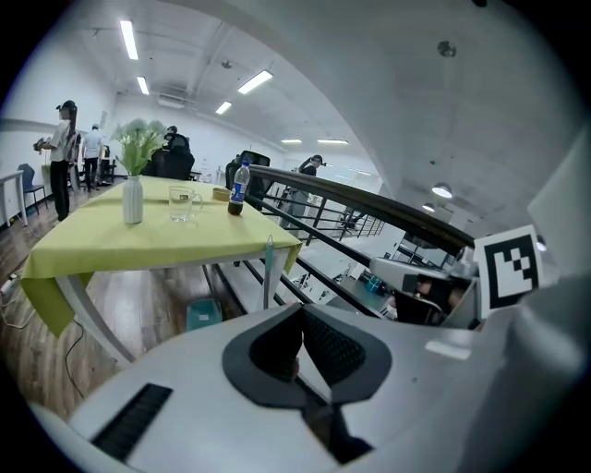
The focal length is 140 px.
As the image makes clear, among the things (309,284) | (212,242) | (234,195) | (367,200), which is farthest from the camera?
(309,284)

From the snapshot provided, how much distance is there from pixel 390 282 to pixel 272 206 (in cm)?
80.5

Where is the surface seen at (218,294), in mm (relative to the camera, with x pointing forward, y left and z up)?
(1006, 645, -479)

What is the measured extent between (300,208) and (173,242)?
2.10 metres

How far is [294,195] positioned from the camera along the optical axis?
86.75 inches

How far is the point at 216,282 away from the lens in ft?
3.64

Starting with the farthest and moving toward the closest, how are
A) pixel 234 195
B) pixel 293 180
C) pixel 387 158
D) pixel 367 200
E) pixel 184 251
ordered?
pixel 387 158, pixel 293 180, pixel 234 195, pixel 367 200, pixel 184 251

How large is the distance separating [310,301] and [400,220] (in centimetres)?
56.0

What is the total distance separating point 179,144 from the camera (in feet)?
2.92

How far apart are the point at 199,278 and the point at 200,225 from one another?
963mm

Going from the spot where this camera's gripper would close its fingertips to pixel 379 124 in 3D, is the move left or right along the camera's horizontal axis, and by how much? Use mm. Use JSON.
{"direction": "right", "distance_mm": 1386}

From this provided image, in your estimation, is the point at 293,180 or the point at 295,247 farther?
the point at 293,180

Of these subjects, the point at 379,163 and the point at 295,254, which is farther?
the point at 379,163

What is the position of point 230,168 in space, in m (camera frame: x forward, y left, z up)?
(1.226, 0.661, 0.669)

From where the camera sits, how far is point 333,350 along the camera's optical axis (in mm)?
70

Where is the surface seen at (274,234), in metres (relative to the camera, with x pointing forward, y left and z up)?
(0.522, 0.085, 0.007)

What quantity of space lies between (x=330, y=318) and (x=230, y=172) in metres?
1.51

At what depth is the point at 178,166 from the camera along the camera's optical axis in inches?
38.46

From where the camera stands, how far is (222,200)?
0.74 m

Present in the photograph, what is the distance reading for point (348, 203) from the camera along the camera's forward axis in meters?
0.52

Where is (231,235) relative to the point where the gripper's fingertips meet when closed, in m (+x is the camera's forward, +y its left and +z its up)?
(0.286, 0.205, 0.056)

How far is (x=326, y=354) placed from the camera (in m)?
0.08

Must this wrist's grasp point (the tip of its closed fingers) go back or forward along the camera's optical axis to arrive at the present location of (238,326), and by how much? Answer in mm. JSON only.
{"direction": "back", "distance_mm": 38}

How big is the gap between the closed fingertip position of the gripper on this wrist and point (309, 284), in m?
3.89

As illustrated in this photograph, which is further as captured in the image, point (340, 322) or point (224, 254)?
point (224, 254)

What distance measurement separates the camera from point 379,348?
0.160 ft

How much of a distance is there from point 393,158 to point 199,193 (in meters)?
4.00
